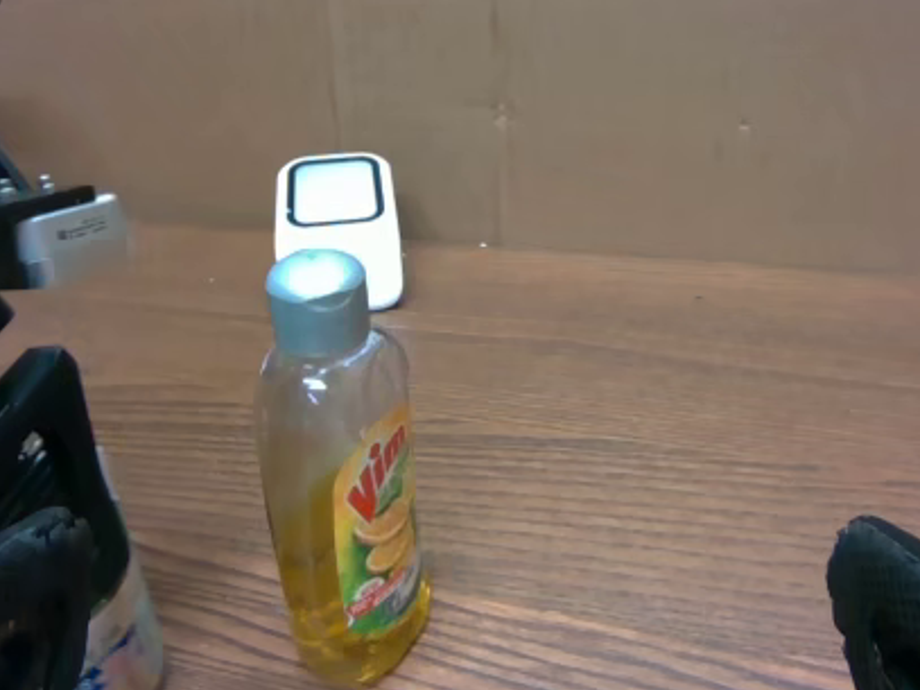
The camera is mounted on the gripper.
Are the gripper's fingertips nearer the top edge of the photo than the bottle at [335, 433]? No
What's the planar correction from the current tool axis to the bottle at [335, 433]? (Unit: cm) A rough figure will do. Left 5 centimetres and down 7 centimetres
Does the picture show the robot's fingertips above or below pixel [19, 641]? Above
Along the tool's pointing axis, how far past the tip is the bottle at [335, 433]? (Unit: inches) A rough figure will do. Approximately 5 inches
